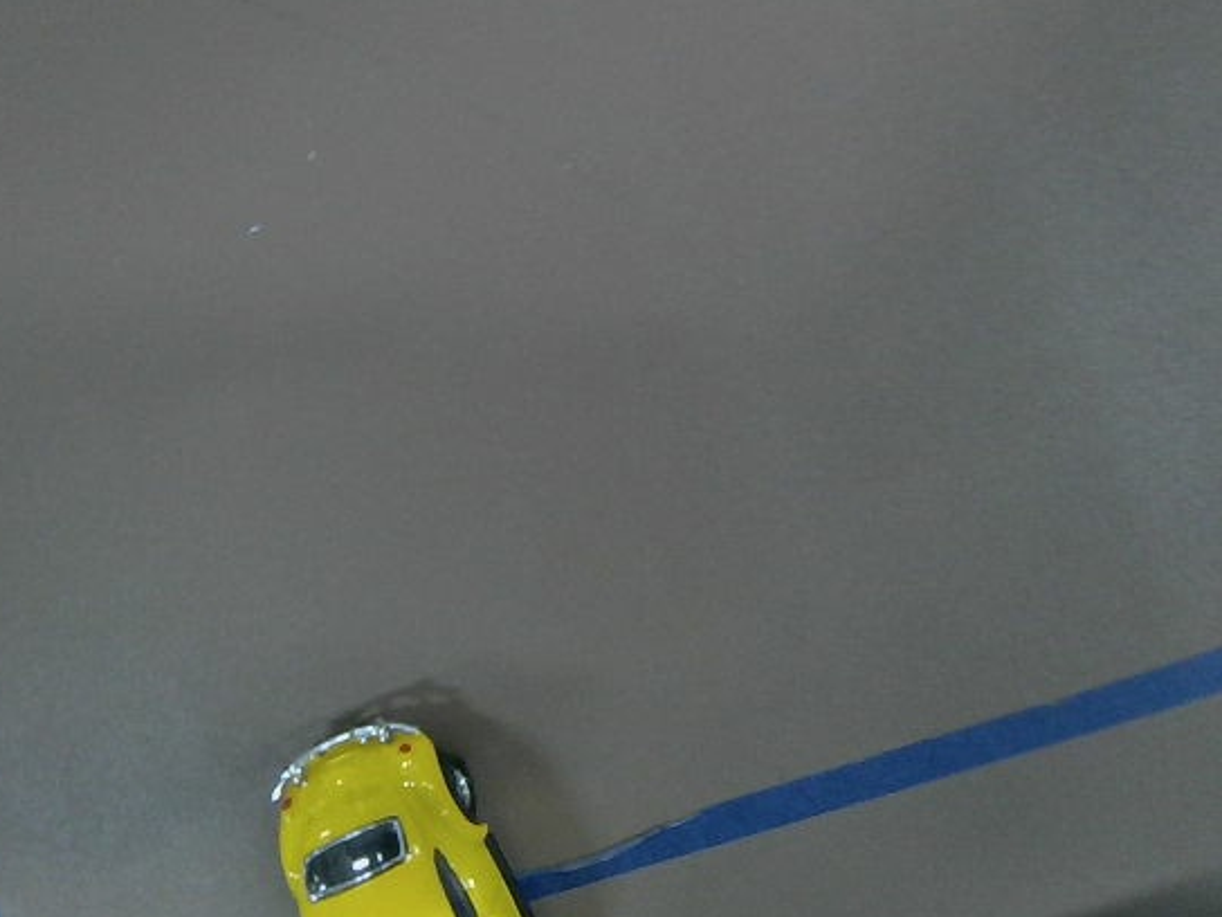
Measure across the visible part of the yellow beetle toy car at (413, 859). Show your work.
Physical span ≈ 4.6 cm
Edges: (299, 912), (487, 826)
Apparent span = √((487 − 299)² + (912 − 826)²) = 207 px
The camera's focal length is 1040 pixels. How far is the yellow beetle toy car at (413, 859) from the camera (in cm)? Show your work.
Depth = focal length × physical span / apparent span = 1040 × 4.6 / 207 = 23.1 cm
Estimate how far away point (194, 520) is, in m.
0.27
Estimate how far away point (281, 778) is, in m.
0.25
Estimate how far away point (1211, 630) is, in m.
0.24
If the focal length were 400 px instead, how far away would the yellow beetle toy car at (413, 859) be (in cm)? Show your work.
Depth = focal length × physical span / apparent span = 400 × 4.6 / 207 = 8.9 cm
